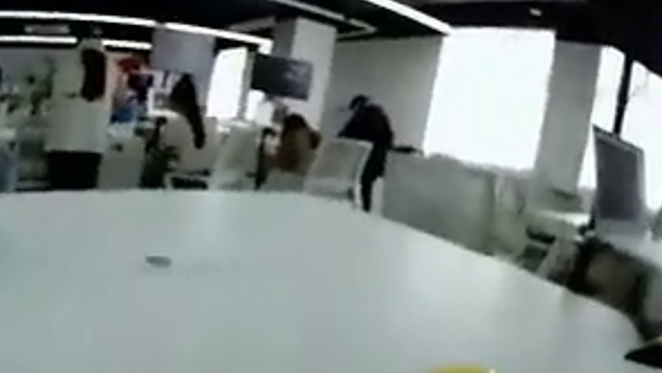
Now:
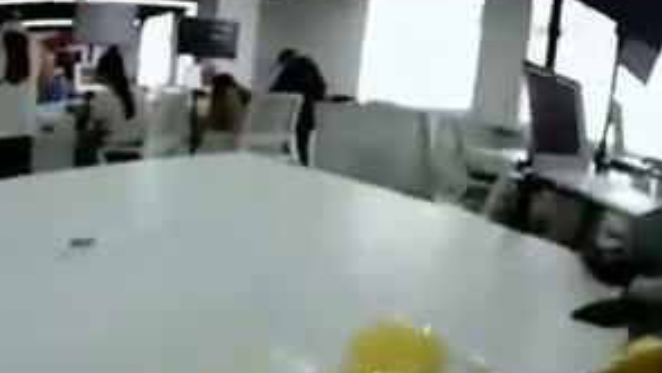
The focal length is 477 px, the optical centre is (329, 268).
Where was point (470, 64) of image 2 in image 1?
[535, 125]
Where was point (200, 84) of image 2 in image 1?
[271, 122]
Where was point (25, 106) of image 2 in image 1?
[98, 123]
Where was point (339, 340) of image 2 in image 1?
out of view
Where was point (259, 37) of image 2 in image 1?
[331, 80]
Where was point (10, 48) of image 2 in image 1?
[88, 64]
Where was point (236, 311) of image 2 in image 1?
[310, 341]
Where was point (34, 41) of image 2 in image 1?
[111, 60]
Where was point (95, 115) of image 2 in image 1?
[165, 141]
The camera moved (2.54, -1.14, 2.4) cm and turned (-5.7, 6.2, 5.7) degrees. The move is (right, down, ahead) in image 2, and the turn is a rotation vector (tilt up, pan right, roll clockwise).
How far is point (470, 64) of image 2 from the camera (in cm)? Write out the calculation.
Same point in image 1: (535, 125)
Lens distortion: too large to triangulate
Depth by eye ~ 474.0 cm
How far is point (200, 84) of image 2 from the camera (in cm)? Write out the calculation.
Same point in image 1: (271, 122)
Lens distortion: too large to triangulate
Depth by eye ~ 357.2 cm
